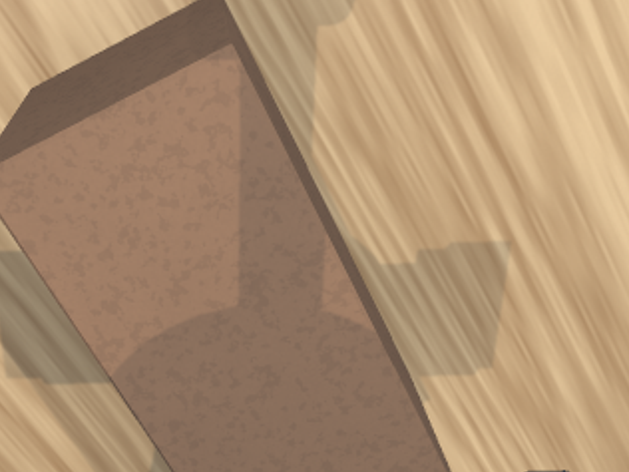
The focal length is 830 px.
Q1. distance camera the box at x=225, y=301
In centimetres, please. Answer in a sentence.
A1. It's 14.7 centimetres away.

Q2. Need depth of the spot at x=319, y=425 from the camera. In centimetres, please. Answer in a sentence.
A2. The camera is 16.1 centimetres from the spot at x=319, y=425.

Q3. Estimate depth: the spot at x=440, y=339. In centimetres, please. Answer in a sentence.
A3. The spot at x=440, y=339 sits about 22.7 centimetres away.

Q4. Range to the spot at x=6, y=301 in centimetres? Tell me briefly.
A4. Estimated at 20.5 centimetres.

